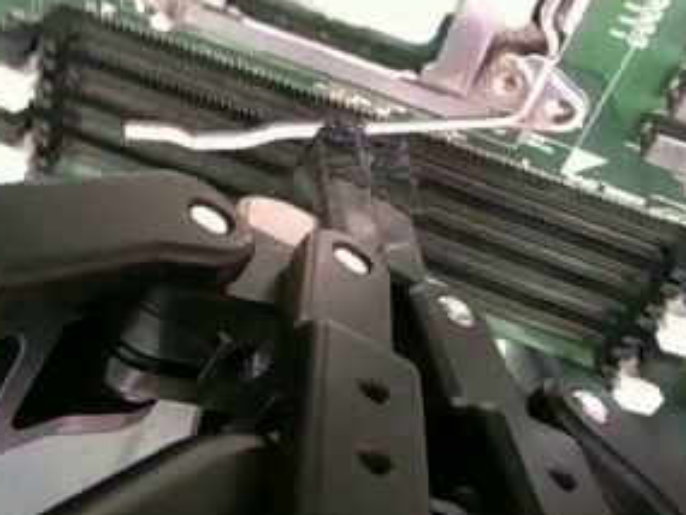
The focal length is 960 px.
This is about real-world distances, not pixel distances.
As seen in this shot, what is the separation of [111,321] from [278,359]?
0.019 m

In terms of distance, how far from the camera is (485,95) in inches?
7.26

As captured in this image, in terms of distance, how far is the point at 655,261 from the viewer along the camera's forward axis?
0.203 m

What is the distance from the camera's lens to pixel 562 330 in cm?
22.2

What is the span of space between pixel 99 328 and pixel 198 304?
0.037ft

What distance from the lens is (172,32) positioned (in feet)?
0.642

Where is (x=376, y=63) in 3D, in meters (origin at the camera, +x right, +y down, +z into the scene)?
(0.006, -0.037, 0.186)

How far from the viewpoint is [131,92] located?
20.5 centimetres

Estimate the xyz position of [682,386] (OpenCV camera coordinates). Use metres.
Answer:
(0.079, 0.030, 0.230)

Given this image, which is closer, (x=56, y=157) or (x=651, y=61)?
(x=651, y=61)

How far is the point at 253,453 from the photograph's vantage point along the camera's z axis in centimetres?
8.6

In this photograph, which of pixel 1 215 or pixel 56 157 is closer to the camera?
pixel 1 215

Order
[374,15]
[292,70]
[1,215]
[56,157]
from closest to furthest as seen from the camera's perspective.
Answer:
[1,215]
[374,15]
[292,70]
[56,157]

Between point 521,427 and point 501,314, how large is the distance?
0.409 feet

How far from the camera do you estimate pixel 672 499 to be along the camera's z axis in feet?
0.360

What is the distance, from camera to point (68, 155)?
21.9 cm

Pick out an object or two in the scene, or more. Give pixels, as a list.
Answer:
- thin wire locking lever (208,140)

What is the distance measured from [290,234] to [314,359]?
0.133 ft
